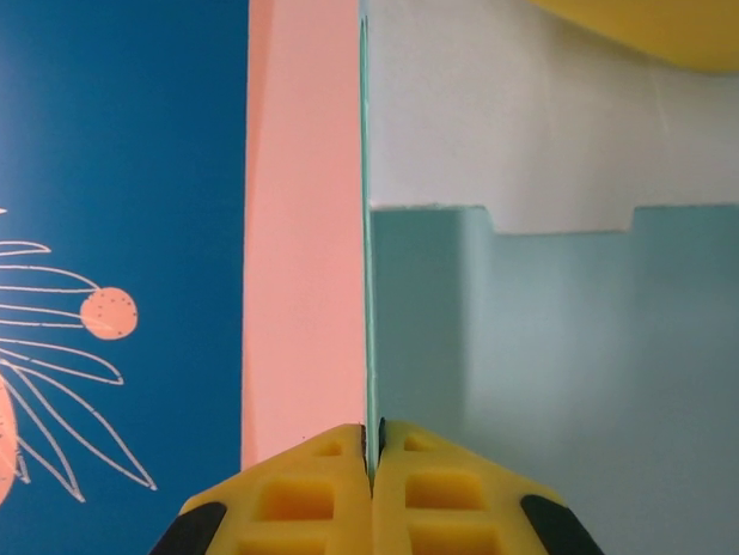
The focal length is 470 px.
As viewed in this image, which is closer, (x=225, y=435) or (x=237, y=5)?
(x=237, y=5)

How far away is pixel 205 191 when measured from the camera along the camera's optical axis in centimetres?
32.8

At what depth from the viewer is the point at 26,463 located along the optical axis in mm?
319

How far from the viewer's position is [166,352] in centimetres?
33.4

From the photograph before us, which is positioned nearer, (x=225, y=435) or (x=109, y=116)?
(x=109, y=116)

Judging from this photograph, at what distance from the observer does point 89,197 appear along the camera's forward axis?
31.0 centimetres

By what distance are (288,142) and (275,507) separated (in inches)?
11.94

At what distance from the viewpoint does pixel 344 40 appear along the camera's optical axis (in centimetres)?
34.0

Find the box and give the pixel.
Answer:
(560, 346)

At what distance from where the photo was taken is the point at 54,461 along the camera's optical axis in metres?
0.323

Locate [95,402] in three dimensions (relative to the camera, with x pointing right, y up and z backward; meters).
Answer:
(-0.191, -0.087, -0.325)

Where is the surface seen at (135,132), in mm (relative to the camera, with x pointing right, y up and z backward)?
(-157, 98, -313)

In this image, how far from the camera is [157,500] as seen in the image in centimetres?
34.4

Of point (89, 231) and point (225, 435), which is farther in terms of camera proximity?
point (225, 435)

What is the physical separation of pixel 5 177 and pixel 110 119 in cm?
7.5

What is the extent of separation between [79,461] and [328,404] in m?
0.179

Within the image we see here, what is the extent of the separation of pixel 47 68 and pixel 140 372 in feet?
0.684

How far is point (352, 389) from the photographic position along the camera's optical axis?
37.3 centimetres
